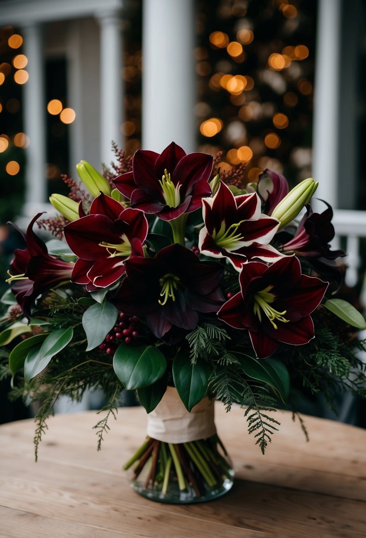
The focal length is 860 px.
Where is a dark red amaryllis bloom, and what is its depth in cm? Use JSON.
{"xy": [171, 289], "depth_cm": 119.3}
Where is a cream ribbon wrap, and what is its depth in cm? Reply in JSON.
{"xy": [181, 420], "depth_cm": 133.6}
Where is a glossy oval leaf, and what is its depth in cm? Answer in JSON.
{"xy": [190, 379], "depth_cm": 119.9}
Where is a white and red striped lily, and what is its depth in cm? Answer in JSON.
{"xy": [237, 228], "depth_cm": 120.4}
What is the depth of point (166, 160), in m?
1.231
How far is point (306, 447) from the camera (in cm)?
161.6
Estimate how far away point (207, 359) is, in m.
1.203
